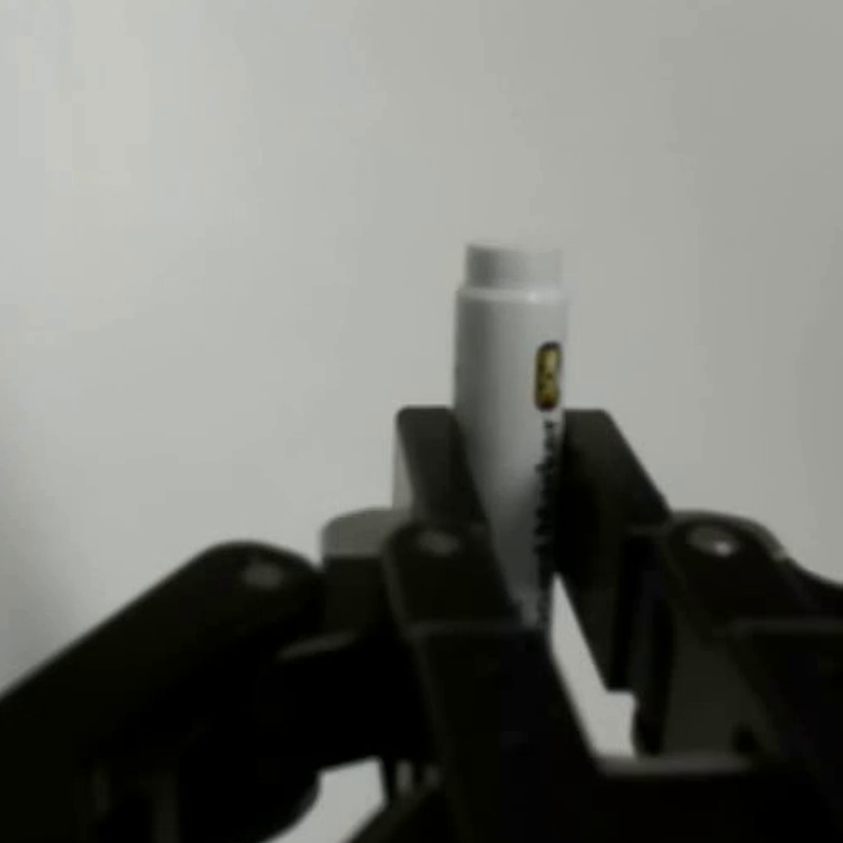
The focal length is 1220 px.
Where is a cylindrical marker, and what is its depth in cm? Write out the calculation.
Location: (511, 299)
Edge pixels: (460, 432), (560, 436)
Apparent size = sqrt((560 - 460)^2 + (436 - 432)^2) = 100 px
Actual size ≈ 1.3 cm
Depth = focal length * actual size / apparent size = 1220 * 1.3 / 100 = 15.9 cm
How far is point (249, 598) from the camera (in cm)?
11.6
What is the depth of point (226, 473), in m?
0.323
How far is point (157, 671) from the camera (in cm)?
10.5
